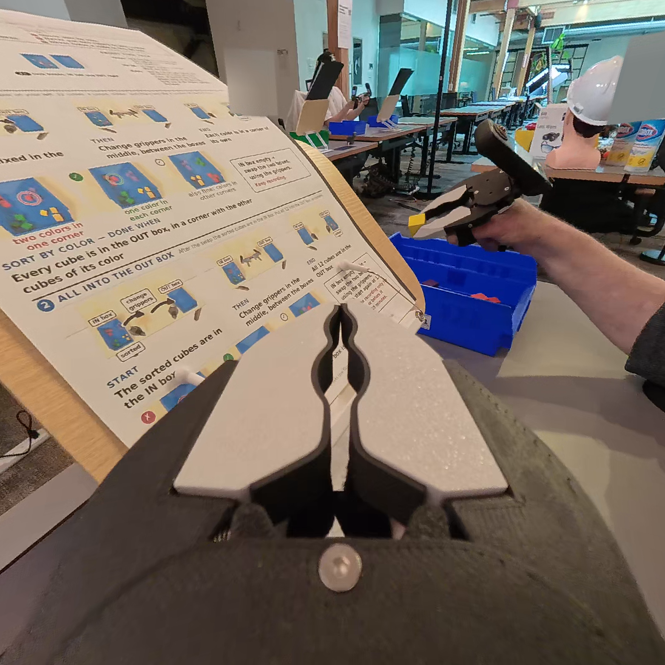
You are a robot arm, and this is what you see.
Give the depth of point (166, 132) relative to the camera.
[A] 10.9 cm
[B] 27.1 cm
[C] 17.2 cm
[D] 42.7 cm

B

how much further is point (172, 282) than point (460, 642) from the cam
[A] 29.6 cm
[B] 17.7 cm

B

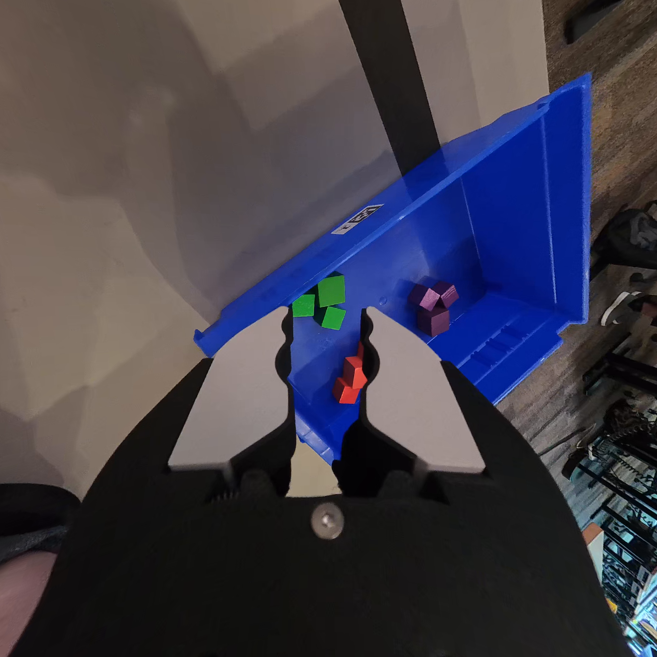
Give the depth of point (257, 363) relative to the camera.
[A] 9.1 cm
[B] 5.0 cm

A

